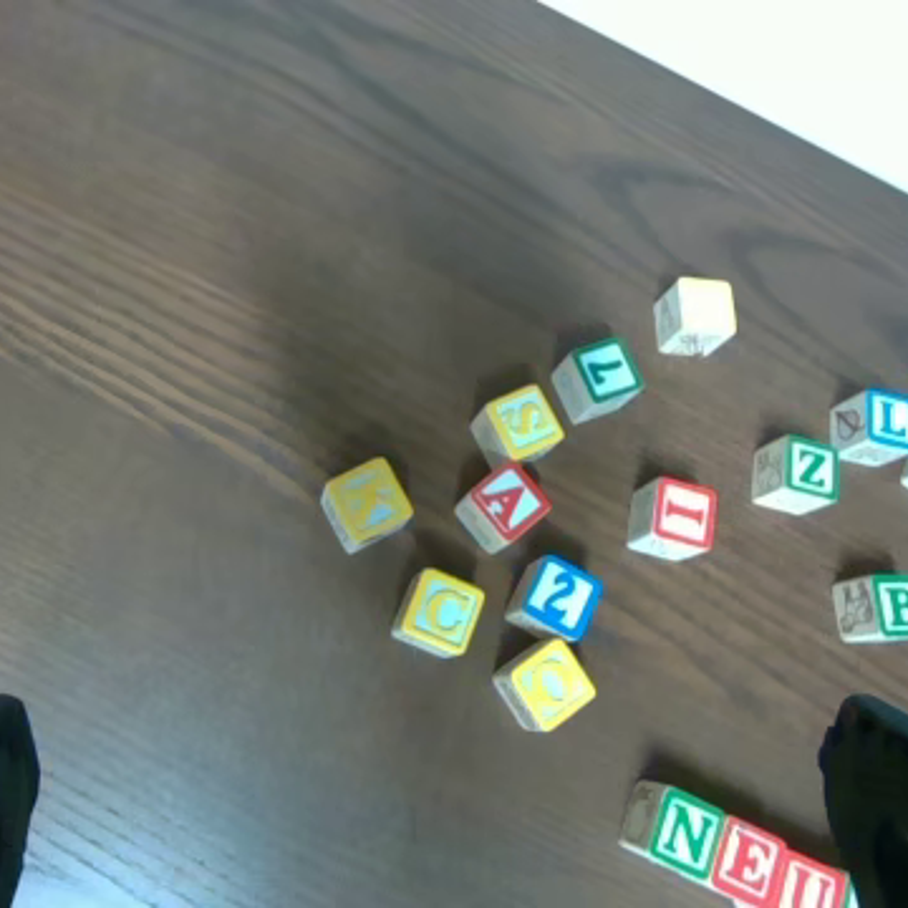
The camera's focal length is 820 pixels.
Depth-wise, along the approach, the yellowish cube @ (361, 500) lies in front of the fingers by 24.6 cm.
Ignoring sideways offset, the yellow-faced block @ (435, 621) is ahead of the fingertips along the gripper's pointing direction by 21.5 cm.
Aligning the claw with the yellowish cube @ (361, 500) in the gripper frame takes 2.6 cm to the left and 10.6 cm down.
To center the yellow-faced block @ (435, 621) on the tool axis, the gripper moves 0.6 cm to the right and 14.8 cm down.
